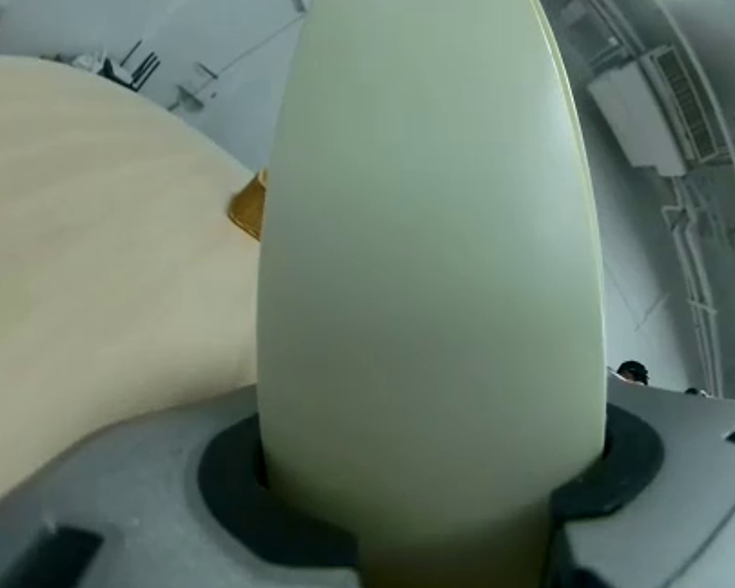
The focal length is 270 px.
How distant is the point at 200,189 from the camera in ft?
1.55

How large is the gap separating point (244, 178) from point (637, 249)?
10.737 feet

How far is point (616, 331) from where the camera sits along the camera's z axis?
226.1 cm

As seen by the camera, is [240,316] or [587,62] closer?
[240,316]

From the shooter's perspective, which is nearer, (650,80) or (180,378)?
(180,378)

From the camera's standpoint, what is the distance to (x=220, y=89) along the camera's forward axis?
1566mm

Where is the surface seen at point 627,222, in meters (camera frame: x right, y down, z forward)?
(2.435, -0.559, 1.833)

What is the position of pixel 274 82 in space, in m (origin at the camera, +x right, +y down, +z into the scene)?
(-0.726, -1.436, 1.570)

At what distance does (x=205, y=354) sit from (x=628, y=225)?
10.254 ft

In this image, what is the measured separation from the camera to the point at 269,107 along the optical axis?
5.396 feet

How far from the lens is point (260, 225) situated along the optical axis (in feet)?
1.74

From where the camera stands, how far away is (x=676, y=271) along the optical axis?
80.20 inches

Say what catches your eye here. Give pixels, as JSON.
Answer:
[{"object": "table", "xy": [17, 254]}, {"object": "board", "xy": [432, 216]}]

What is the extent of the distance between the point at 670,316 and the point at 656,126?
2.64 meters

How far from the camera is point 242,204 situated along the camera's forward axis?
0.51m

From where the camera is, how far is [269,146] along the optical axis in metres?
1.75

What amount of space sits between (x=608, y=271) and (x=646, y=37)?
2.09 m

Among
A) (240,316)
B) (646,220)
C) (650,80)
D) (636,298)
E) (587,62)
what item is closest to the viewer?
(240,316)
